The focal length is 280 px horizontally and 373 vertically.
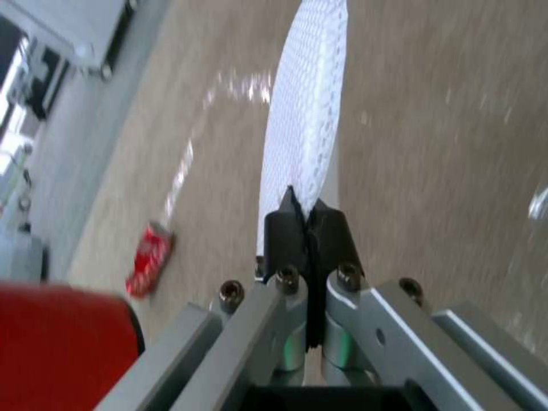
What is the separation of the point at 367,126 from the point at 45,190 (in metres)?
2.053

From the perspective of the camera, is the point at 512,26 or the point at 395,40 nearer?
the point at 512,26

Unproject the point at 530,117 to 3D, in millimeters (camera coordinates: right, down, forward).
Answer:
(261, -67, 281)

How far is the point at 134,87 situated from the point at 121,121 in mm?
113

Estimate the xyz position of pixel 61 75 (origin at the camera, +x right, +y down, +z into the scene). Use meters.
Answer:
(-1.858, -0.858, 2.422)

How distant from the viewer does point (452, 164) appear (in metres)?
0.315

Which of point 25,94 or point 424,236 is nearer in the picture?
point 424,236

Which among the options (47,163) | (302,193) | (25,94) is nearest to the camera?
(302,193)

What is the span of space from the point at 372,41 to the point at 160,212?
0.541 meters

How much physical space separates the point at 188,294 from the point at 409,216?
1.333ft

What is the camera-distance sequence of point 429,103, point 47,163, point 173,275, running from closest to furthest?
point 429,103 < point 173,275 < point 47,163

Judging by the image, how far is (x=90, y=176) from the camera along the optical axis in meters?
1.191

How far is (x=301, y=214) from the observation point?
116mm

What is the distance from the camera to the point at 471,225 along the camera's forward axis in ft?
0.945

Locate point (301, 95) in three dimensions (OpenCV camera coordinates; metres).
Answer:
(0.013, -0.038, 0.128)

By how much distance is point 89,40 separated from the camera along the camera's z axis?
1291 millimetres

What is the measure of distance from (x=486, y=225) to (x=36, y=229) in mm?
2088

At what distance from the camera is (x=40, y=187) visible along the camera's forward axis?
185.6 cm

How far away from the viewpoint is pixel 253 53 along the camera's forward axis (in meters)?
0.607

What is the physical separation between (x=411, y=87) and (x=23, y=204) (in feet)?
8.418

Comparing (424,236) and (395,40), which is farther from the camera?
(395,40)

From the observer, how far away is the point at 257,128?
54.2 centimetres

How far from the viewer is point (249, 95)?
0.578 metres
